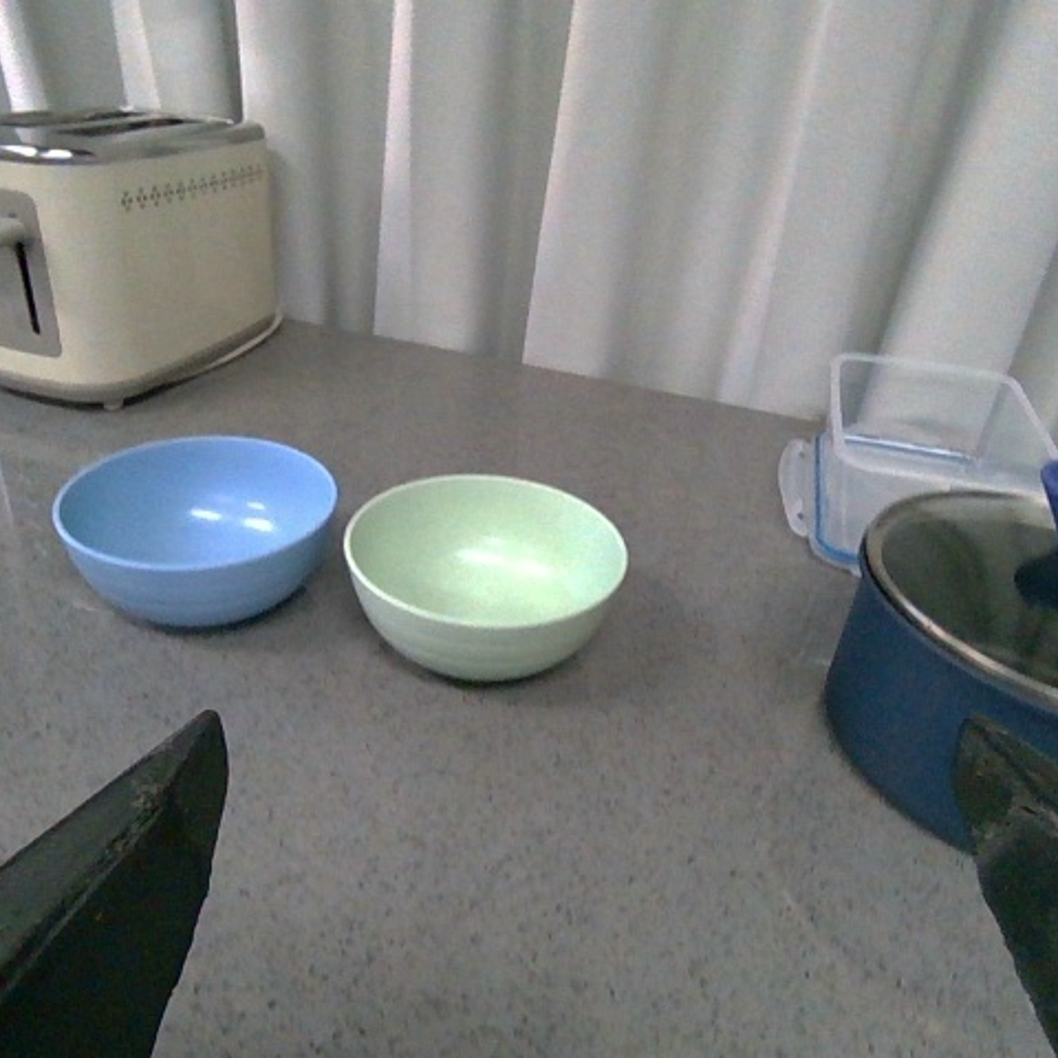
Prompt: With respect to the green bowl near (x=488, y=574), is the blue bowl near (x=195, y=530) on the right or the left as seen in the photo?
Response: Left

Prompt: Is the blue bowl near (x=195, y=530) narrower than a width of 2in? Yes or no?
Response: No

